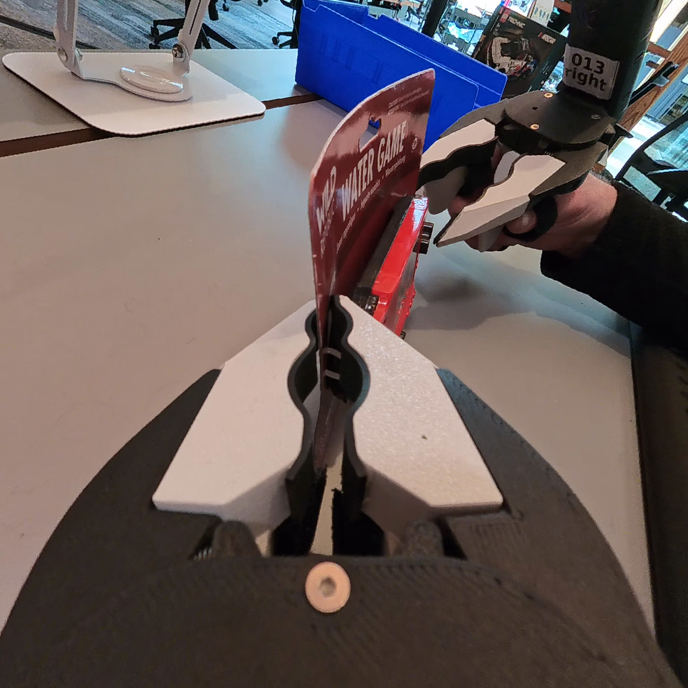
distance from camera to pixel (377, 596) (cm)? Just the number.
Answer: 4.9
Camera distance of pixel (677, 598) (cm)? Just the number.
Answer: 20.0
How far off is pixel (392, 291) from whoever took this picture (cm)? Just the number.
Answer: 15.6
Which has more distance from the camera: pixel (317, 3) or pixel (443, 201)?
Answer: pixel (317, 3)
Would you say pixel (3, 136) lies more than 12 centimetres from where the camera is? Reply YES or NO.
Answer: YES
